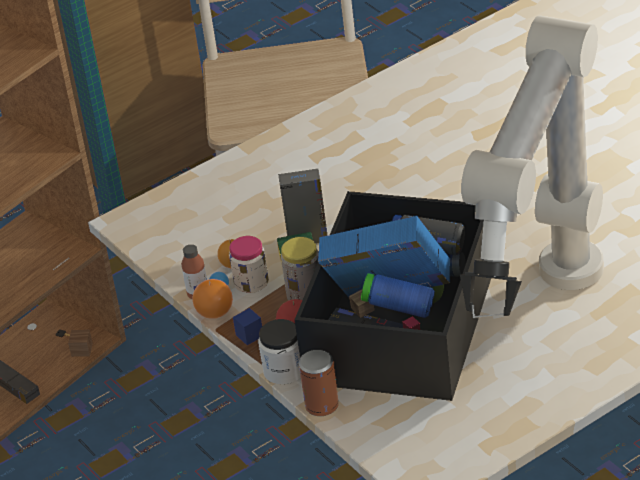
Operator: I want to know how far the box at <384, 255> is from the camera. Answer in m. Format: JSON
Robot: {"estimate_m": 4.21}
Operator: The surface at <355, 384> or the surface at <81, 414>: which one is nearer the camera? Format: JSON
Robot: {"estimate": "surface at <355, 384>"}
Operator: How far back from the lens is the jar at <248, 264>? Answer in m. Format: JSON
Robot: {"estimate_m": 4.44}
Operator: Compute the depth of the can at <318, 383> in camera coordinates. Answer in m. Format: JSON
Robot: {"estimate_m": 4.13}
